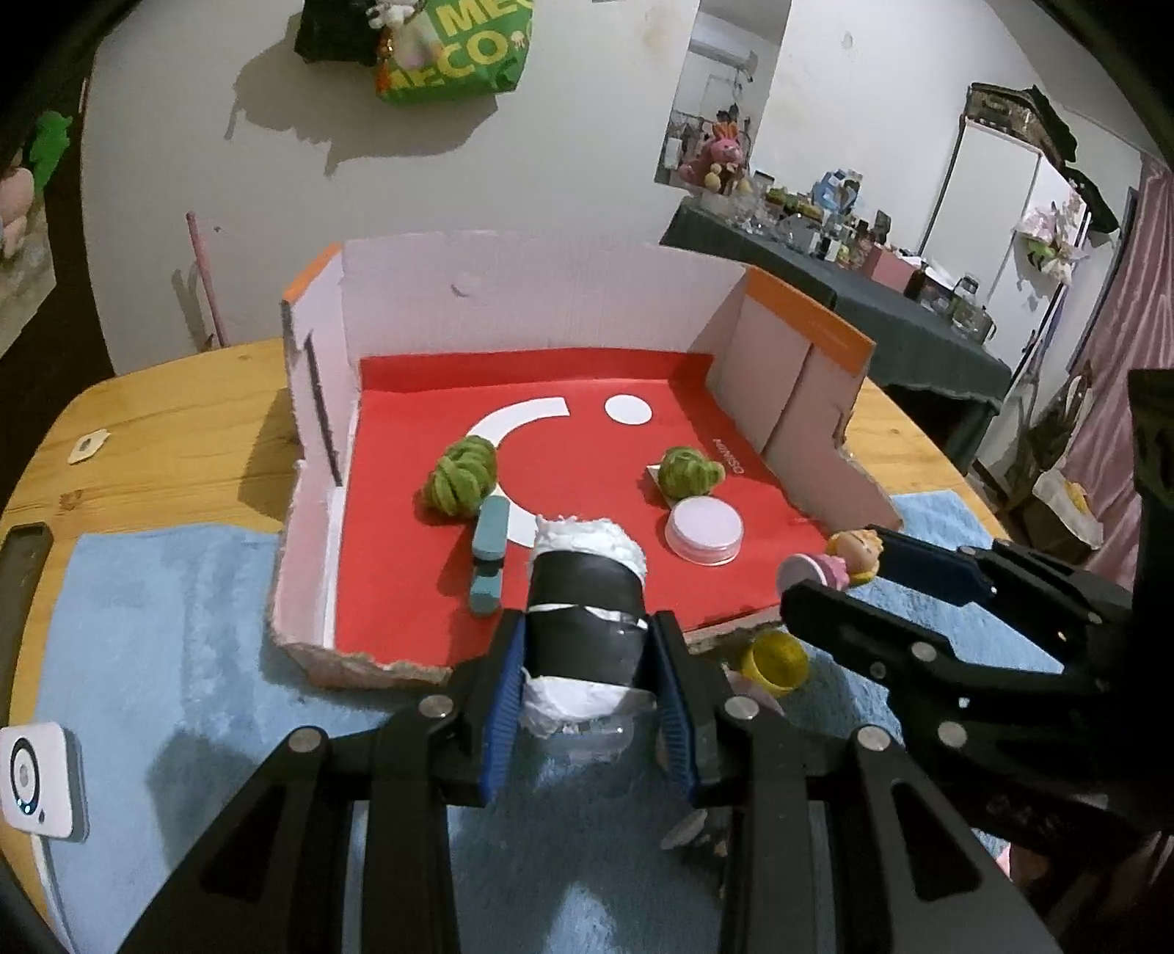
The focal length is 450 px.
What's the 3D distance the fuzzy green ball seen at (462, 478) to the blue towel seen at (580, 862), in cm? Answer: 16.6 centimeters or so.
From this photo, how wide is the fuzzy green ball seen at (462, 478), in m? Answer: Close to 0.029 meters.
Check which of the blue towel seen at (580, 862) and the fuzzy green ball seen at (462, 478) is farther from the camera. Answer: My answer is the fuzzy green ball.
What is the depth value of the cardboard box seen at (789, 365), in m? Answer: Estimated at 0.264 meters.
